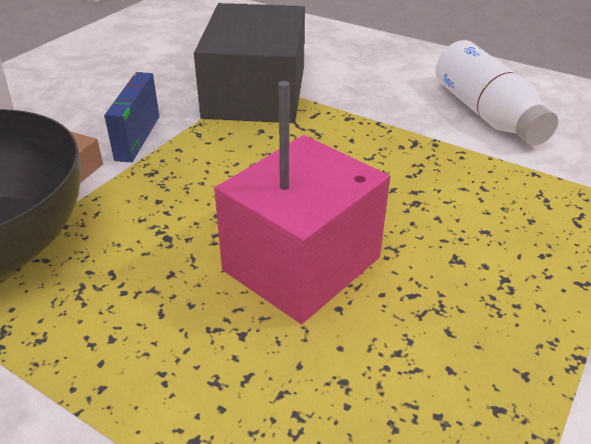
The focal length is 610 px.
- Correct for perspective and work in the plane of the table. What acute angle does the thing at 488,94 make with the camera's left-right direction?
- 70°.
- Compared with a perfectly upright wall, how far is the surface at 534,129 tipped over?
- 0°.
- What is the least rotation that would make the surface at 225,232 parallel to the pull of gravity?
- 0°.
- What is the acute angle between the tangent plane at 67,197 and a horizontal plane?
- 82°.
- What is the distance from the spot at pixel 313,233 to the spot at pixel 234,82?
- 23.6 cm.
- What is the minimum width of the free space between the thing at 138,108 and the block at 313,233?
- 14.2 cm.
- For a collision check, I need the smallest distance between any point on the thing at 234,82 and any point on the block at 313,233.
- 12.5 cm.
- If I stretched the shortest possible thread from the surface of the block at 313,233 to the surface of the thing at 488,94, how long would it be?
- 17.5 cm.
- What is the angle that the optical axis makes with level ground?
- 39°.
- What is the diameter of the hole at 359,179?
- 0.7 cm.
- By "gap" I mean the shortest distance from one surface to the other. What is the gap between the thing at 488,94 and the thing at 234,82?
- 12.5 cm.
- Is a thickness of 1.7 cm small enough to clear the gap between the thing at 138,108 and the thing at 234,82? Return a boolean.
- True
